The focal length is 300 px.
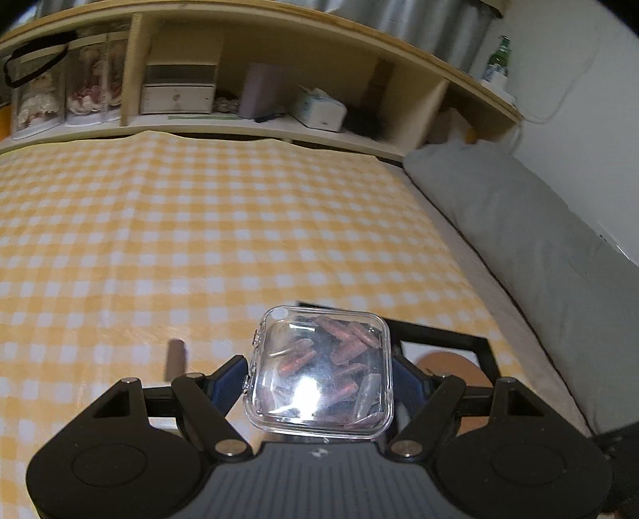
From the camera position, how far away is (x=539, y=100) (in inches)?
23.16

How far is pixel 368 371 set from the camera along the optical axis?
0.136 meters

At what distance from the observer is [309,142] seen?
2.075 feet

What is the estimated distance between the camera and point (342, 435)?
0.395 feet

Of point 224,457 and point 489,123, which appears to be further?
point 489,123

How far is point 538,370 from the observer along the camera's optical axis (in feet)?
1.176

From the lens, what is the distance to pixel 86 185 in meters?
0.334

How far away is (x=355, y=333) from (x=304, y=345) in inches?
1.04

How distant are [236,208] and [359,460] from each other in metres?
0.395

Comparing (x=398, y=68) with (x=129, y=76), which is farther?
(x=398, y=68)

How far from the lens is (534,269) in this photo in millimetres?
419

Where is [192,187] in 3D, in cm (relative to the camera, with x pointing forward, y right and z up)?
(40.4, -19.1, 15.6)

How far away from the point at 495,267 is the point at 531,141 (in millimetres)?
569

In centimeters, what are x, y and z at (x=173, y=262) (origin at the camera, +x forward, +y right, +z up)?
(30.9, -16.5, 3.2)

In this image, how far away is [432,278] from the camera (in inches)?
16.69

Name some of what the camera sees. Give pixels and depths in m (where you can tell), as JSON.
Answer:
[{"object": "grey pillow", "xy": [519, 224], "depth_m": 0.464}, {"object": "clear plastic case", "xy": [320, 371]}, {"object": "small dark cylinder", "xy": [176, 353], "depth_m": 0.234}]

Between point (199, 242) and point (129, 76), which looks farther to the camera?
point (129, 76)

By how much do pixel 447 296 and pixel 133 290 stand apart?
40.3cm
